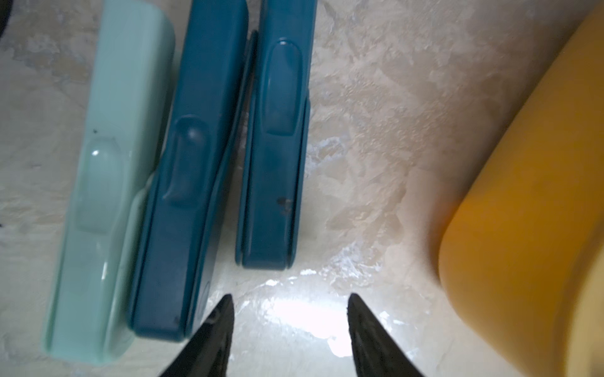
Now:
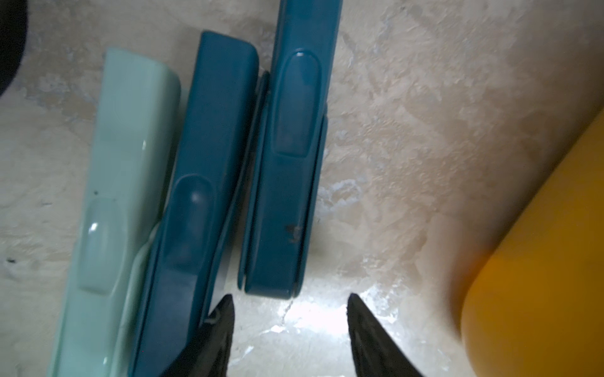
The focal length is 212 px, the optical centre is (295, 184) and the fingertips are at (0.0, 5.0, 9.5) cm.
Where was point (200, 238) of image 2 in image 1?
[198, 174]
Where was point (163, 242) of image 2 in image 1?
[162, 179]
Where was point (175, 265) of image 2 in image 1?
[174, 202]
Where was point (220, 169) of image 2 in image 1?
[216, 111]
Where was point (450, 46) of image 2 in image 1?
[418, 16]
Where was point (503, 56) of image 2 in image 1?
[464, 25]
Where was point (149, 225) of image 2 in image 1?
[146, 172]
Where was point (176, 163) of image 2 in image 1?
[173, 106]
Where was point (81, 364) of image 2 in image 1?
[78, 309]
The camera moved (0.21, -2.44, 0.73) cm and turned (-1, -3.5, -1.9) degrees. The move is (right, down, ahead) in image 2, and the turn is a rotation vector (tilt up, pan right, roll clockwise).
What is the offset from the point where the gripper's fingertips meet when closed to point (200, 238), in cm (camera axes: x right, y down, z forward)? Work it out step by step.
In image 1: (198, 174)
Lens distortion: small
Corrected for the turn = (198, 174) rotated by (1, 3.5, 1.9) degrees = (214, 168)
Disparity in y = 168 - 238 = -70 px
Pixels from centre = 168 - 184 = -16 px
Depth = (focal length × move down - pixels from centre × move ahead) / disparity = (212 × (-2.44) - (-16) × 0.73) / (-70) = (-517.28 - (-11.68)) / (-70) = -505.6 / (-70) = 7.2 cm
Right of the camera = (x - centre x) × depth / focal length = (200 - 295) × 7.2 / 212 = -3.2 cm
Down from the camera = (y - centre y) × depth / focal length = (238 - 184) × 7.2 / 212 = 1.8 cm
Offset = (right, down, depth) - fingertips = (-3.2, 1.8, 7.2) - (0.0, 5.0, 9.5) = (-3.2, -3.2, -2.3) cm
Is that point where the fingertips would close? no
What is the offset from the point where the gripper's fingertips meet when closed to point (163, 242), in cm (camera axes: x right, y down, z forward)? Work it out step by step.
In image 1: (162, 179)
Lens distortion: small
Corrected for the turn = (162, 179) rotated by (1, 3.5, 1.9) degrees = (180, 171)
Disparity in y = 171 - 242 = -71 px
Pixels from centre = 171 - 184 = -13 px
Depth = (focal length × move down - pixels from centre × move ahead) / disparity = (212 × (-2.44) - (-13) × 0.73) / (-71) = (-517.28 - (-9.49)) / (-71) = -507.79 / (-71) = 7.2 cm
Right of the camera ≈ -4.5 cm
Down from the camera ≈ 1.8 cm
Offset = (right, down, depth) - fingertips = (-4.5, 1.8, 7.2) - (0.0, 5.0, 9.5) = (-4.5, -3.2, -2.3) cm
Is that point where the fingertips would close? no
